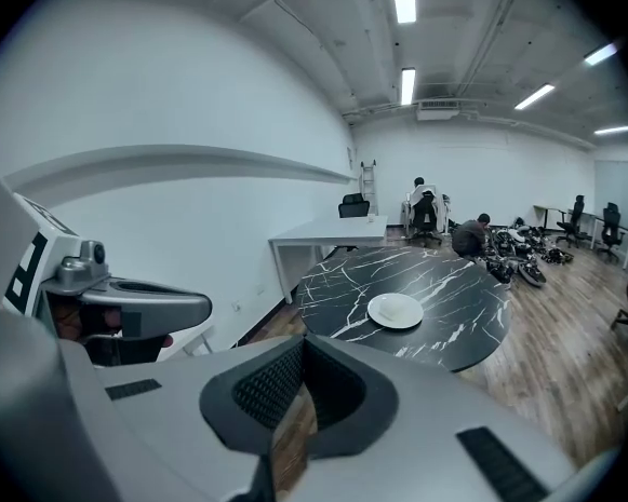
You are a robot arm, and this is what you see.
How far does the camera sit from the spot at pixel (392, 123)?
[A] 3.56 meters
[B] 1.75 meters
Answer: [A] 3.56 meters
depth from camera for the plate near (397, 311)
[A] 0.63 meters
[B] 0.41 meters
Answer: [B] 0.41 meters
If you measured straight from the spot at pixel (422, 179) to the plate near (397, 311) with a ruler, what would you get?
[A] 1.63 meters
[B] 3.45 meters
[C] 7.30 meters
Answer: [B] 3.45 meters
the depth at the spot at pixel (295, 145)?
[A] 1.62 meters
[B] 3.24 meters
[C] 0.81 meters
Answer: [A] 1.62 meters
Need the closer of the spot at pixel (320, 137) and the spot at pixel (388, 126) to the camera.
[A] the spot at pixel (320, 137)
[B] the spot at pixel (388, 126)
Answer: [A] the spot at pixel (320, 137)
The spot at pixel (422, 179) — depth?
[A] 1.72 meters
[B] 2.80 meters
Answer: [B] 2.80 meters
